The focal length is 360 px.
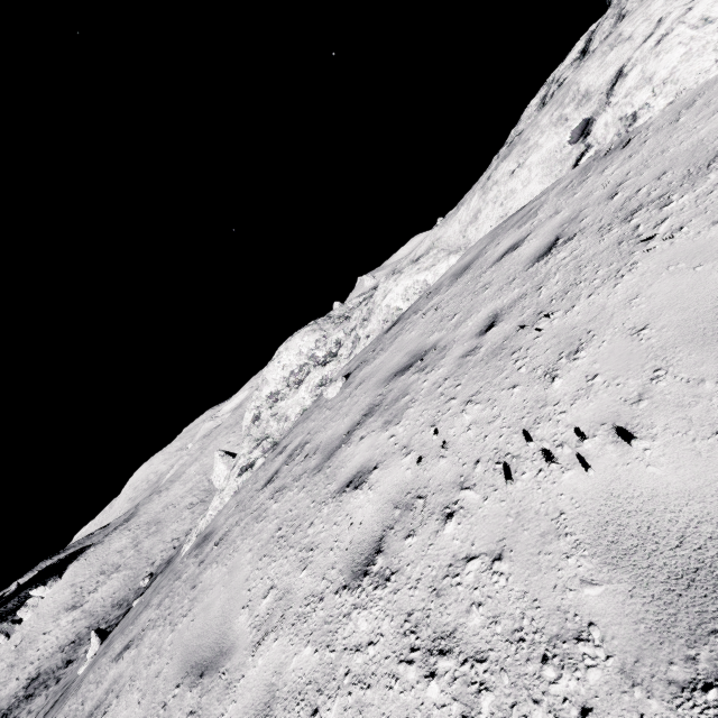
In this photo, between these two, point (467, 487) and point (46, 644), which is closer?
point (467, 487)

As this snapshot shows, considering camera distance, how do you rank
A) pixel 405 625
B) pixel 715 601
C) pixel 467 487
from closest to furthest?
pixel 715 601
pixel 405 625
pixel 467 487

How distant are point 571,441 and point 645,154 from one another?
13.9 feet

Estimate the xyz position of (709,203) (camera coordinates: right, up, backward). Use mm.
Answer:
(2794, 1238, -2861)

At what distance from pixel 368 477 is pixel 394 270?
35.1 ft

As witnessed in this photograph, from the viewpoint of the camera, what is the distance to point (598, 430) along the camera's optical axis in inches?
87.8

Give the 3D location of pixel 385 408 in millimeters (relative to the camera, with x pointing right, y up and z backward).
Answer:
(352, -666, -4789)

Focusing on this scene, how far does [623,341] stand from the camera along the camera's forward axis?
2.53 meters

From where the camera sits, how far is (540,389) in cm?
281

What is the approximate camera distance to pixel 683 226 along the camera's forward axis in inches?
114

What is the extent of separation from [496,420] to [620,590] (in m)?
1.42

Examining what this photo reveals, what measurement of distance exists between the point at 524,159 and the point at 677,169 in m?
4.56

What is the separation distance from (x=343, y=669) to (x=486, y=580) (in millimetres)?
1221

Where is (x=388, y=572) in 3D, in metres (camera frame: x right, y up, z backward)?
(0.23, -1.62, -2.72)

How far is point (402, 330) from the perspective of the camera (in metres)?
7.00

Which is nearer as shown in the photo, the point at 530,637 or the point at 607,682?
the point at 607,682

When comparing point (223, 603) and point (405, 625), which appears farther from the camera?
point (223, 603)

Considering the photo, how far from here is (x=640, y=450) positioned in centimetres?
197

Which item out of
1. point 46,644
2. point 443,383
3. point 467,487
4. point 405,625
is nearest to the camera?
point 405,625

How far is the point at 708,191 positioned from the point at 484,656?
12.7 feet

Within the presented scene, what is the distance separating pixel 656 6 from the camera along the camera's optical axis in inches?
251

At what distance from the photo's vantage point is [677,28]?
505cm

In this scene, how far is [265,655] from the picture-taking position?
3139mm
